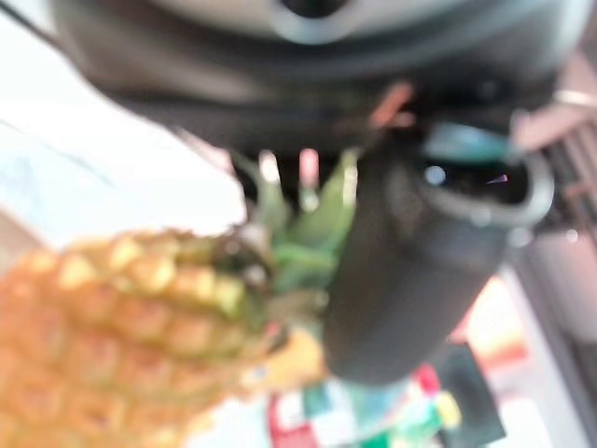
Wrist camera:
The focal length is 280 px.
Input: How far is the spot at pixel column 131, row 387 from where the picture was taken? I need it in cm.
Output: 9.0 cm
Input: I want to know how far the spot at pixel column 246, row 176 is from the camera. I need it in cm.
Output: 9.9 cm
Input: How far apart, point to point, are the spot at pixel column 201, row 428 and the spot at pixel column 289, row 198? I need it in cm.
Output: 10.0 cm
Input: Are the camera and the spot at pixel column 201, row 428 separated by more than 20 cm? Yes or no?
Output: No
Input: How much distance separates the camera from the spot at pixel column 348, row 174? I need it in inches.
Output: 3.4 in
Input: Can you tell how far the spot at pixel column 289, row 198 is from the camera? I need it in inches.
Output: 4.0 in
